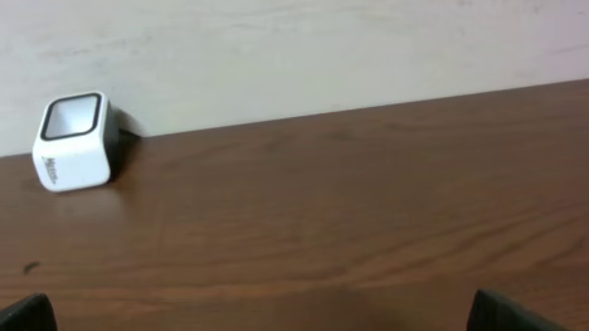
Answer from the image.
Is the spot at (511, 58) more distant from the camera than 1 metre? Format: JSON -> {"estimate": false}
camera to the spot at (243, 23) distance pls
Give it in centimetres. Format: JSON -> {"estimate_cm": 53.7}
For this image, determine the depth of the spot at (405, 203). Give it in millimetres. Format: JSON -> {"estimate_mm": 398}
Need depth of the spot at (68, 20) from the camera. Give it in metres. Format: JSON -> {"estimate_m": 0.516}
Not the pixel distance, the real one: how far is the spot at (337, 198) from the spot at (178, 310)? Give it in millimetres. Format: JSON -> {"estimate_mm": 190}
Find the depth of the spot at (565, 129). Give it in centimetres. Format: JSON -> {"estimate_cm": 49.0}
